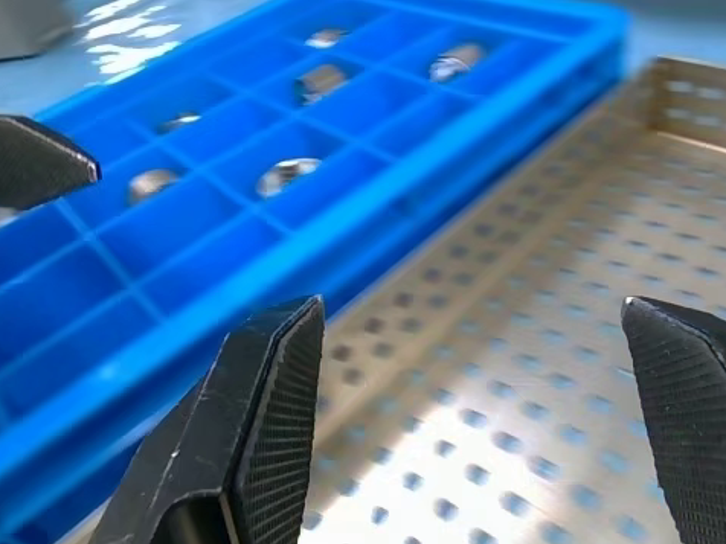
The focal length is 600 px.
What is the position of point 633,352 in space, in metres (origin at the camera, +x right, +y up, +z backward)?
(0.046, -0.014, -0.099)

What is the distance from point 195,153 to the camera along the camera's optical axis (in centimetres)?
31.2

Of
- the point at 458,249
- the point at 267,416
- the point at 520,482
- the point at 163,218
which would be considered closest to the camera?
the point at 267,416

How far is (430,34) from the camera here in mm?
327

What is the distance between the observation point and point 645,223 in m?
0.232

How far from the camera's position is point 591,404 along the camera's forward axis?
0.183 m

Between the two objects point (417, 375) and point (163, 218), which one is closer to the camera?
point (417, 375)

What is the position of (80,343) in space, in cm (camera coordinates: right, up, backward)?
(-9.9, -2.5, -22.0)

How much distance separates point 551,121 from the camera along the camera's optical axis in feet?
0.799

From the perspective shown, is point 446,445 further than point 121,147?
No

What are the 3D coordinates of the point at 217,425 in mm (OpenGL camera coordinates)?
(-16, -17, -67)

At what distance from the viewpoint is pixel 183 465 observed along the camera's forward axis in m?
0.063

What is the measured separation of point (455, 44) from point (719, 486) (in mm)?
299

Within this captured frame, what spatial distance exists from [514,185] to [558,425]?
0.092 meters

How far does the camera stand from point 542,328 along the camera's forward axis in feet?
0.683

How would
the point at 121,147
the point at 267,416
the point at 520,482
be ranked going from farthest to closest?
the point at 121,147 > the point at 520,482 > the point at 267,416

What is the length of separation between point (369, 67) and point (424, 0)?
62mm

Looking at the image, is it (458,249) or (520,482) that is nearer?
(520,482)

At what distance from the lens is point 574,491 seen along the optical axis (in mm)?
167

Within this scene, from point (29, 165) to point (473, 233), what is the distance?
147 mm

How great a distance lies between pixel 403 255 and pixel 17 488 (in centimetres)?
13.3

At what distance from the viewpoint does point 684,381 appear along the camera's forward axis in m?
0.079

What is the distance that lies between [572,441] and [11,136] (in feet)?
0.635
